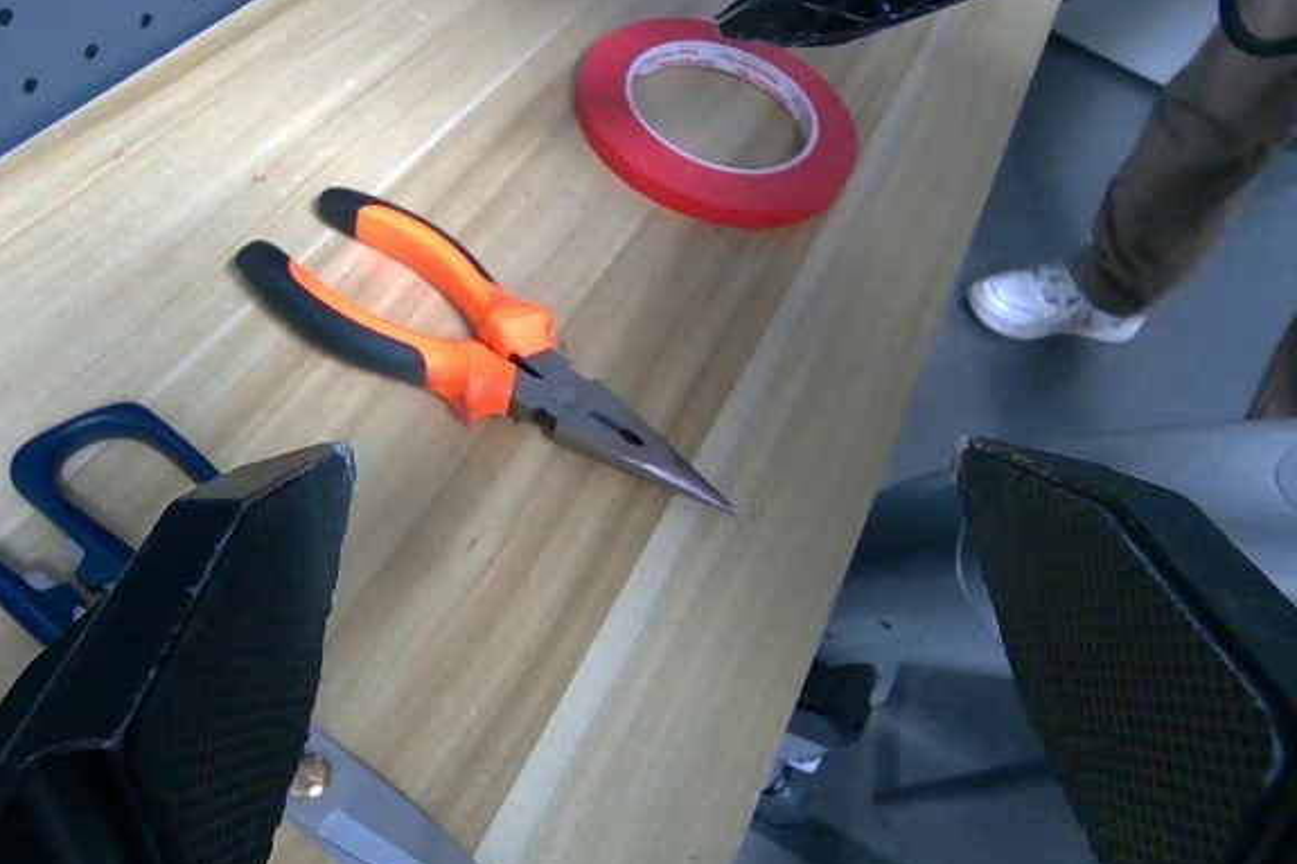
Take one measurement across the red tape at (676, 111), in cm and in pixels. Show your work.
True span: about 11.3 cm
Opposite edges: (580, 77), (850, 172)
Apparent span = sqrt((850 - 580)^2 + (172 - 77)^2) = 286 px
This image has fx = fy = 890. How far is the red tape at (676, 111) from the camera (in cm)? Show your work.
Depth = focal length * true span / apparent span = 890 * 11.3 / 286 = 35.2 cm
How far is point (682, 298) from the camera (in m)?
0.308
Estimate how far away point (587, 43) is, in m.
0.376
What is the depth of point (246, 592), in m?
0.073
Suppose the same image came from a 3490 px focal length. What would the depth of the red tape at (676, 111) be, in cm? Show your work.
Depth = focal length * true span / apparent span = 3490 * 11.3 / 286 = 137.9 cm
